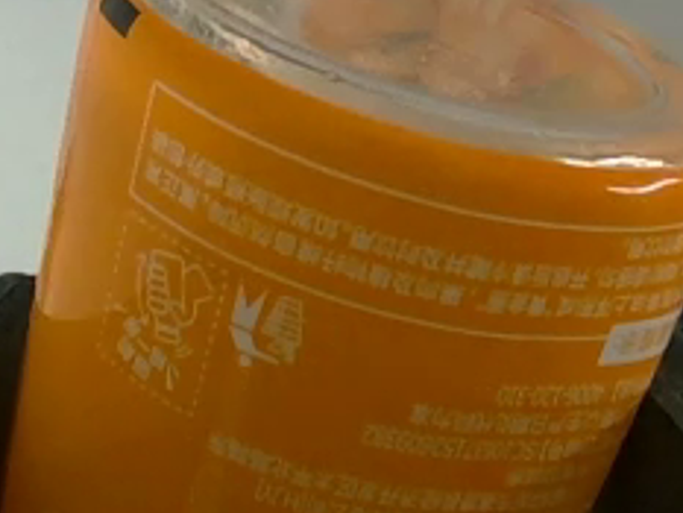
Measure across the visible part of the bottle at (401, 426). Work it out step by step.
True span ≈ 5.6 cm
Endpoints: (23, 360), (612, 464)
Span in pixels = sqrt((612 - 23)^2 + (464 - 360)^2) = 598 px
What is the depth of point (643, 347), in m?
0.099
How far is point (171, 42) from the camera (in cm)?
8.7
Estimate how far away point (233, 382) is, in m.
0.090
